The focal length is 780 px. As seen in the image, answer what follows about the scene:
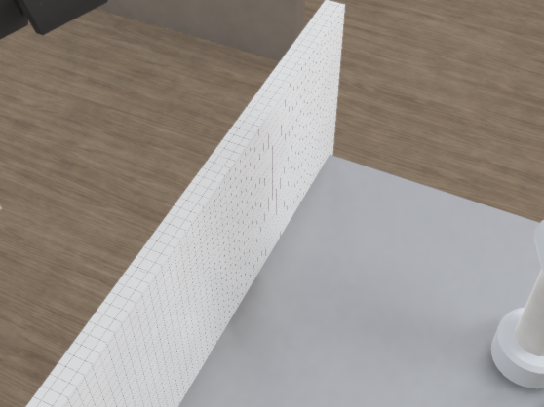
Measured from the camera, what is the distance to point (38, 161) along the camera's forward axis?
6.992ft

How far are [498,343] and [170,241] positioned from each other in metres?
0.319

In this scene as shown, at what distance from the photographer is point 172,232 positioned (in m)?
0.566

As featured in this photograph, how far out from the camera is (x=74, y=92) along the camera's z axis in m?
2.321

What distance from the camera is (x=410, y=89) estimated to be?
2325 mm

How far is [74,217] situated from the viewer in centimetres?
199.7

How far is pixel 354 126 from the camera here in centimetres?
222.0

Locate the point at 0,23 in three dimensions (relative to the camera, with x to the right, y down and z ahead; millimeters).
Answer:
(-172, -114, 492)

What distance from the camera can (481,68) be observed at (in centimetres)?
238.6

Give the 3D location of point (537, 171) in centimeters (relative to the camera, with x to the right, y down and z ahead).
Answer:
(71.2, -8.5, 210.0)

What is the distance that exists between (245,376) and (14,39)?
2.076 metres

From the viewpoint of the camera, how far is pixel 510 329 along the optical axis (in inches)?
27.33

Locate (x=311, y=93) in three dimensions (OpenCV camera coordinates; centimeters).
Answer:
(3.8, -10.5, 74.6)

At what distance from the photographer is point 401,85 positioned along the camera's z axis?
2337mm
